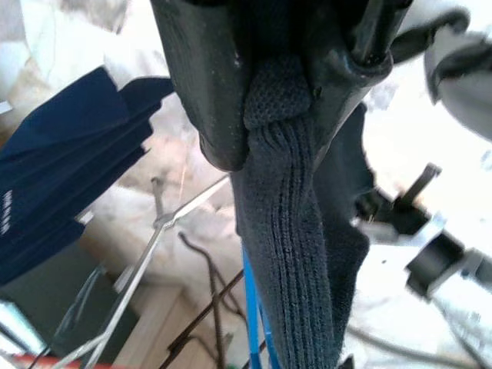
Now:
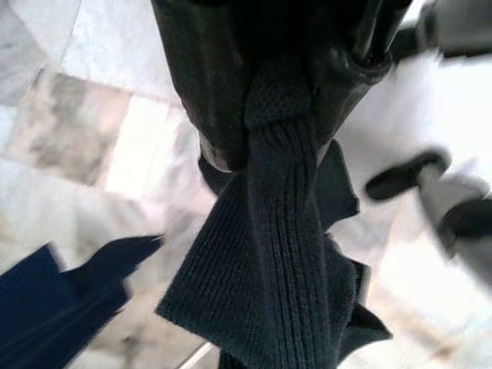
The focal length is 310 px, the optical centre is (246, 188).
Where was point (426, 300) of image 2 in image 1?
[410, 158]
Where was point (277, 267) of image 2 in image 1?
on the gripper
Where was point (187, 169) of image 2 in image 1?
hidden
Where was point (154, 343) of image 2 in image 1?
[177, 183]
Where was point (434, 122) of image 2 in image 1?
out of view
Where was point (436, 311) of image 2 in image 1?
[416, 168]
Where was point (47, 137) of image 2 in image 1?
out of view
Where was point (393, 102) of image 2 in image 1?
out of view
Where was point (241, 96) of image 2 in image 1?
on the gripper
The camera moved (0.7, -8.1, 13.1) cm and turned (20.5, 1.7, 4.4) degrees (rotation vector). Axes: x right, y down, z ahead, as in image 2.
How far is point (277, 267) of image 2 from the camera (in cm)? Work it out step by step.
Match in image 1: it moves with the camera, so can't triangulate
Estimated depth ≈ 6.8 cm
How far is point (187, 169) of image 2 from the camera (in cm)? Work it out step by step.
Match in image 1: hidden, so can't triangulate
Estimated depth ≈ 83.1 cm
